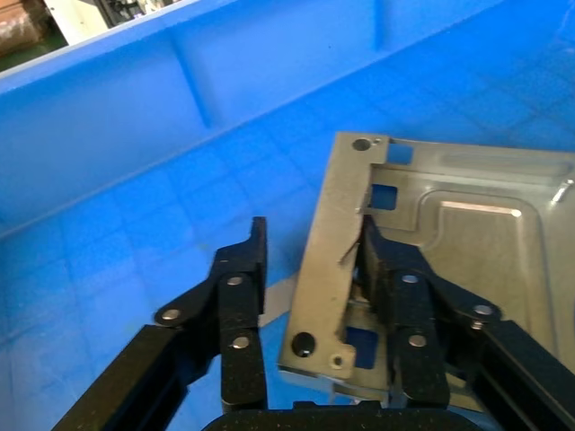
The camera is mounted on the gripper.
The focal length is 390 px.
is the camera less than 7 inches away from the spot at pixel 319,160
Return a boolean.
false
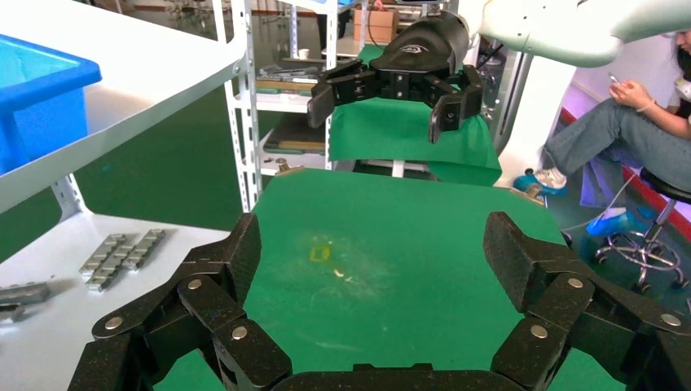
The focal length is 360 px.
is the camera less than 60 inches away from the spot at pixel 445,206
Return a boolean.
true
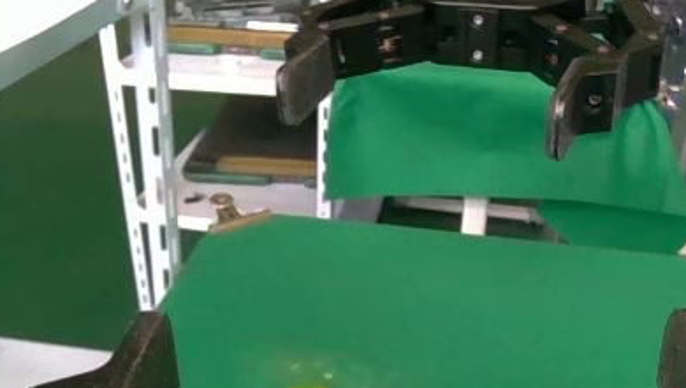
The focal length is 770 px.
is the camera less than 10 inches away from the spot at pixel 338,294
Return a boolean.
false
